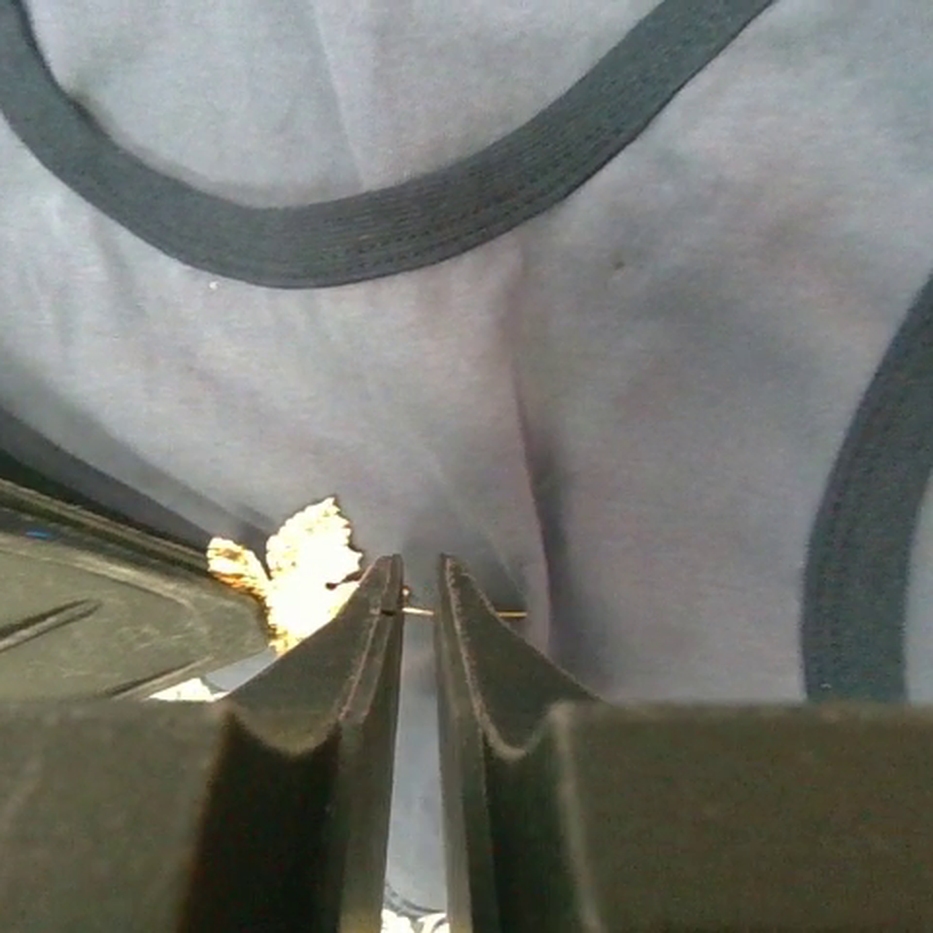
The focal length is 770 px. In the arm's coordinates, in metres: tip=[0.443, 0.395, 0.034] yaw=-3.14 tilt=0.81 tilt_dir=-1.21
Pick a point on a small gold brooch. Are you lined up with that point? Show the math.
Small gold brooch: at (292, 574)
Where the gripper would land if it went straight down: (439, 559)
Error right in the image ~ -0.032 m
Error up in the image ~ -0.005 m
Image right, in the arm's axes = (cos(yaw), sin(yaw)) = (cos(-3.14), sin(-3.14)) = (-1.000, -0.002)
Image up, in the arm's axes = (-sin(yaw), cos(yaw)) = (0.002, -1.000)
Move = error right * image right + error up * image up = -0.032 * (-1.000, -0.002) + (-0.005) * (0.002, -1.000) = (0.032, 0.005) m
New position = tip + move = (0.443, 0.395) + (0.032, 0.005) = (0.475, 0.400) m
Length of the move = sqrt(0.032**2 + 0.005**2) = 0.032 m
Lined up (within 0.02 m)? 0.032 >= 0.02, so no
